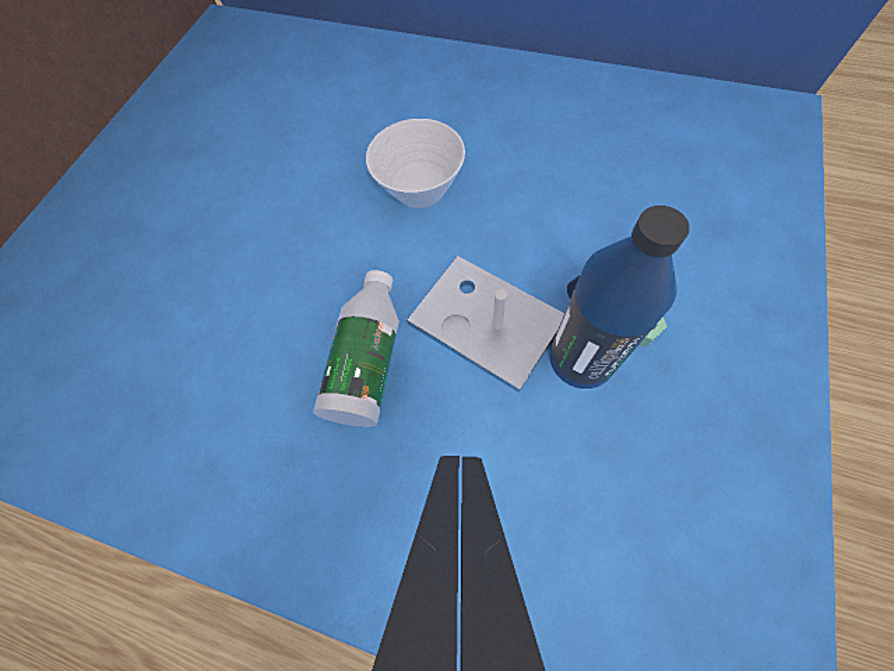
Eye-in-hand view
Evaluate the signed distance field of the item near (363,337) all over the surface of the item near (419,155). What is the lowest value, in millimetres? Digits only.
100
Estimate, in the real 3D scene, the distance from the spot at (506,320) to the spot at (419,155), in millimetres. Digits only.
260
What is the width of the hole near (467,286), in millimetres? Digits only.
18
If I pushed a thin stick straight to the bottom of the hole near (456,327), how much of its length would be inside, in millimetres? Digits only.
6
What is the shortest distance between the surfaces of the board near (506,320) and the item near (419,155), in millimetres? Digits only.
77
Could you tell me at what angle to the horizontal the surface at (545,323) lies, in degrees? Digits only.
0
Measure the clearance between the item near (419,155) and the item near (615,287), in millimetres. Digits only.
206
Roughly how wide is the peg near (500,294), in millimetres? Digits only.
11
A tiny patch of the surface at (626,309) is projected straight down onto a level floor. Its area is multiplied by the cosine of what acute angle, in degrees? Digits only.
64
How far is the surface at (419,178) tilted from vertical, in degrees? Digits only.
90
